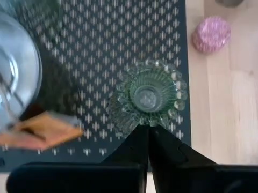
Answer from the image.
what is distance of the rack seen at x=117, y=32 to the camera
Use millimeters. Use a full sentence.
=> The z-distance from the camera to the rack seen at x=117, y=32 is 201 millimeters.
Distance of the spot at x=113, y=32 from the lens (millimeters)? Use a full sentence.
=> Along the camera's viewing axis, the spot at x=113, y=32 is 201 millimeters out.
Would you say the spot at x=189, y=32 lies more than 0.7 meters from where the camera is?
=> Nope
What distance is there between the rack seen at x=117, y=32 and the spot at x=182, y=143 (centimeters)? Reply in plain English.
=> Straight-line distance, the rack seen at x=117, y=32 to the spot at x=182, y=143: 16.2 centimeters.
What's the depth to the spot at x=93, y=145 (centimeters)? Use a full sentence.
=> The spot at x=93, y=145 lies at roughly 17.8 centimeters from the camera.
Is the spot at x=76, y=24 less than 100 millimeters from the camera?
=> Nope
